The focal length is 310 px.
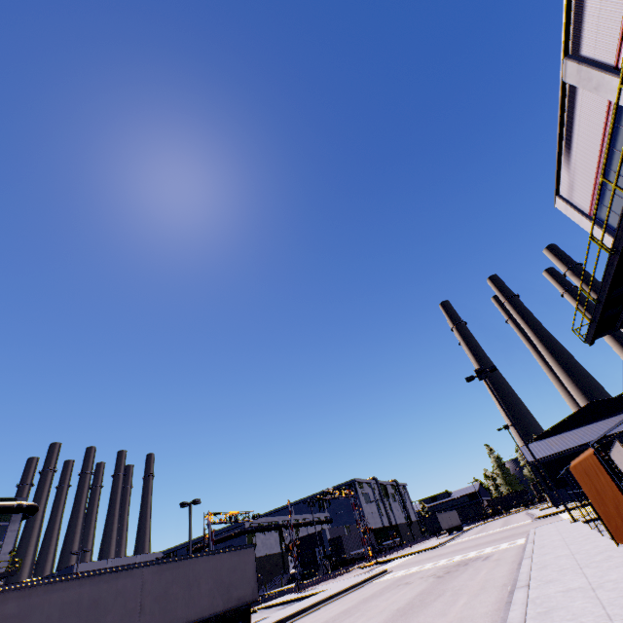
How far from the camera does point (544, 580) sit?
772 centimetres

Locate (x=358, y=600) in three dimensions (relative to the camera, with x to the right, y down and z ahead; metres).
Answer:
(2.38, 14.54, 15.70)

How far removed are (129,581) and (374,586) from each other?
45.7ft

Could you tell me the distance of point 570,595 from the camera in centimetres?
611

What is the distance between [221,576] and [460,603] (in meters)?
14.0

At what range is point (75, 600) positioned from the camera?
12383 mm

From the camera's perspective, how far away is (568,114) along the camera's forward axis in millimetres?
14391

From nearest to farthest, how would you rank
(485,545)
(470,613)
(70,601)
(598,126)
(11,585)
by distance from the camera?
(470,613), (11,585), (70,601), (598,126), (485,545)

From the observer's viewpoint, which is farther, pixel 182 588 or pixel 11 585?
pixel 182 588

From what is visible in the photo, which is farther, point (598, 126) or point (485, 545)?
point (485, 545)

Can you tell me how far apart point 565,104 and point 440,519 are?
6368cm

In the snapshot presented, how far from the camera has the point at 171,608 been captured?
14.8 m

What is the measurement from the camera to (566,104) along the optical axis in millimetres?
14234

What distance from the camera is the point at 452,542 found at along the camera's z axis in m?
38.9

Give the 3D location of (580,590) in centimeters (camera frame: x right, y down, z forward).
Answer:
(538, 557, 622)

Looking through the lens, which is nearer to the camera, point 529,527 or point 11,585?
point 11,585

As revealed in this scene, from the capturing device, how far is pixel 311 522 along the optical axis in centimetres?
7031

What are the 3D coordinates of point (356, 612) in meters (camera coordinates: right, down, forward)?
(1.83, 12.18, 12.59)

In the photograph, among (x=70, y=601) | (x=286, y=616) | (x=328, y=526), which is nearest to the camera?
(x=70, y=601)

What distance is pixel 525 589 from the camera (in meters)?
7.35

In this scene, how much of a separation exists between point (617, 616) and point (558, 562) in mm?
6219

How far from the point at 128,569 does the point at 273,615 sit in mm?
8362

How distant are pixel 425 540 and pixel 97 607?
71.2 m
